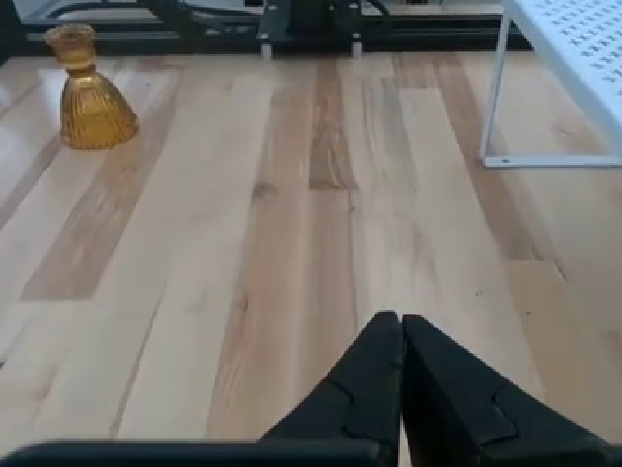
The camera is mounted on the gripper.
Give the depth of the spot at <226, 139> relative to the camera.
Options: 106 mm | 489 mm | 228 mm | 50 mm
489 mm
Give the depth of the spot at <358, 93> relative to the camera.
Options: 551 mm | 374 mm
551 mm
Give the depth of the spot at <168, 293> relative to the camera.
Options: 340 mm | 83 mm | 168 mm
340 mm
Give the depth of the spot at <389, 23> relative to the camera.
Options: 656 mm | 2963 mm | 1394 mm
656 mm
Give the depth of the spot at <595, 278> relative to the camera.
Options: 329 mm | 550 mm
329 mm
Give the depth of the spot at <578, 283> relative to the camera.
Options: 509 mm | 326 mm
326 mm
